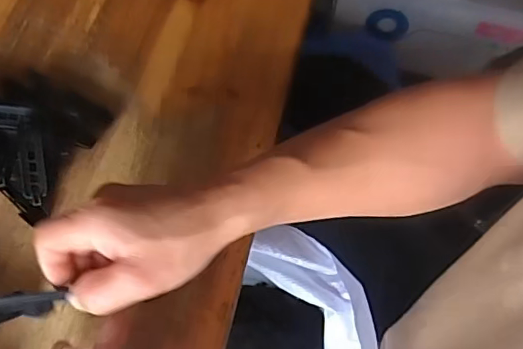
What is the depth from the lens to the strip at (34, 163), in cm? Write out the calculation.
Edge pixels: (28, 128), (36, 207)
Real size across the view ≈ 6.4 cm
Size in pixels = √((36 - 28)² + (207 - 128)²) = 79 px
Focal length ≈ 510 px
Distance from the camera = focal length · real size / size in pixels = 510 · 6.4 / 79 = 41.3 cm
